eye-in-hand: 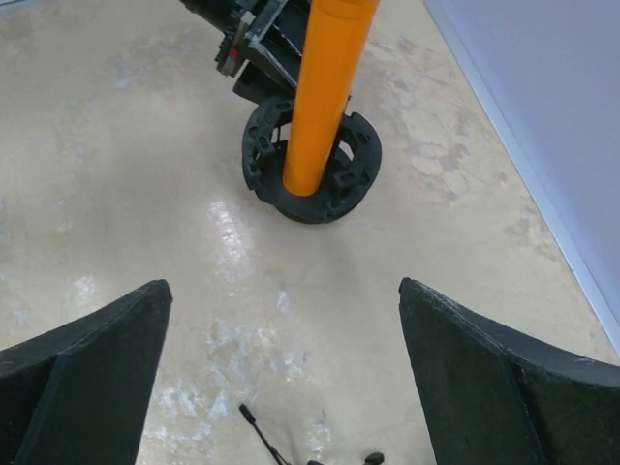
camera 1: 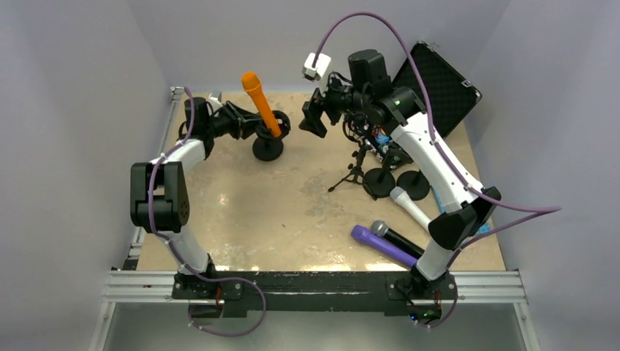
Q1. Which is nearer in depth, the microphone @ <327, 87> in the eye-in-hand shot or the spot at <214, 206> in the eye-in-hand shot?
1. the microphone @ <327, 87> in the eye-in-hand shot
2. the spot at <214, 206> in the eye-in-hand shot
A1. 1.

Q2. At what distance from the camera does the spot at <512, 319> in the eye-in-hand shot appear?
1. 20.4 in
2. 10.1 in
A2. 1.

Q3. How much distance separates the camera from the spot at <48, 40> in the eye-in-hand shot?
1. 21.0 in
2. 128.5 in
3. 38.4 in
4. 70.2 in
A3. 1.

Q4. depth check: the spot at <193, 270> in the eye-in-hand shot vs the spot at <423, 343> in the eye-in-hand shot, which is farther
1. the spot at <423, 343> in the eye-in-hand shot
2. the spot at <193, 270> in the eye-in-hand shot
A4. 2.

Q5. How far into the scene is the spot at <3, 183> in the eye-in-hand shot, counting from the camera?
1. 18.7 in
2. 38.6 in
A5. 1.

